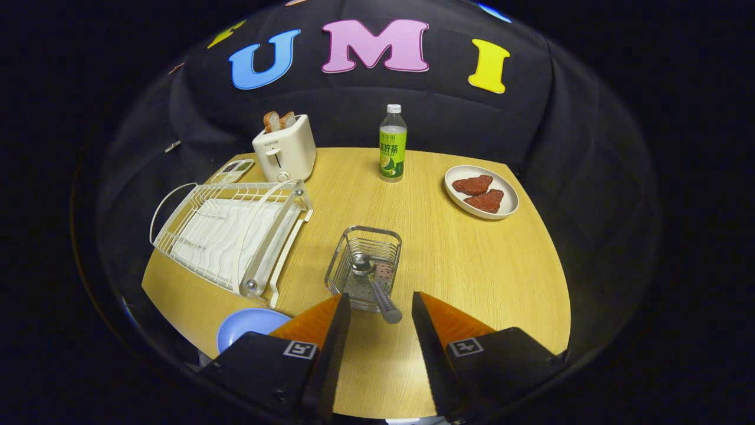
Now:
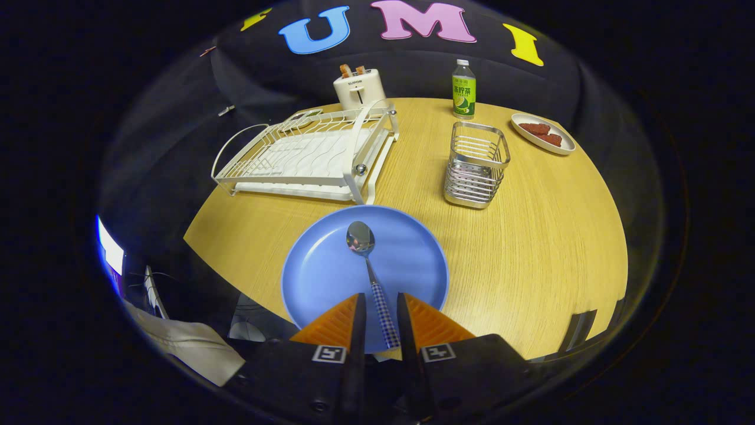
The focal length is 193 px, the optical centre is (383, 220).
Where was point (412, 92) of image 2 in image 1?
[344, 140]
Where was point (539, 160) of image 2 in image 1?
[466, 231]
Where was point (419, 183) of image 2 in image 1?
[318, 280]
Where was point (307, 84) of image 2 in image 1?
[246, 126]
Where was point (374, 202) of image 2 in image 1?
[277, 300]
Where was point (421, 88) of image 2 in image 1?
[355, 134]
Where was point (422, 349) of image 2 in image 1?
on the gripper
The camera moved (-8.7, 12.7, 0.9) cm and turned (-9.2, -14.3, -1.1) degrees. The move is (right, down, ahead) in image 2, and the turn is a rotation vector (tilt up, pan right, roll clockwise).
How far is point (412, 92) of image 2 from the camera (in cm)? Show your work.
In image 1: (344, 140)
Lens distortion: too large to triangulate
Estimated depth ≈ 58.9 cm
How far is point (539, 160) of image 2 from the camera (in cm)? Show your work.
In image 1: (466, 231)
Lens distortion: too large to triangulate
Estimated depth ≈ 29.0 cm
